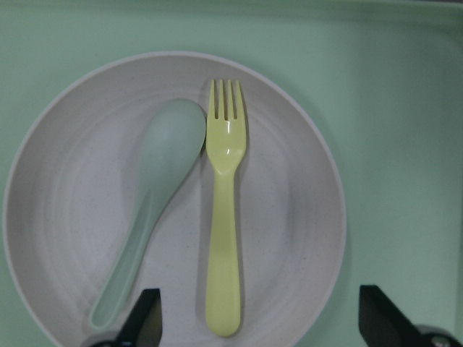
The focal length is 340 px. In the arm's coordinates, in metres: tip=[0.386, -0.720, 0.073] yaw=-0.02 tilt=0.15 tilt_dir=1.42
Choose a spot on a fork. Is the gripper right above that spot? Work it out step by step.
Fork: at (226, 130)
Where the gripper would land: (250, 266)
Error right in the picture ≈ -0.014 m
Error up in the picture ≈ 0.088 m
Picture right, in the arm's axes = (cos(yaw), sin(yaw)) = (cos(-0.02), sin(-0.02)) = (1.000, -0.020)
Picture up, in the arm's axes = (-sin(yaw), cos(yaw)) = (0.020, 1.000)
Move = error right × picture right + error up × picture up = -0.014 × (1.000, -0.020) + 0.088 × (0.020, 1.000) = (-0.012, 0.088) m
Target = tip + move = (0.386, -0.720) + (-0.012, 0.088) = (0.374, -0.632) m
Distance to move = √((-0.012)² + 0.088²) = 0.089 m
Lined up (within 0.02 m)? 0.089 ≥ 0.02, so no
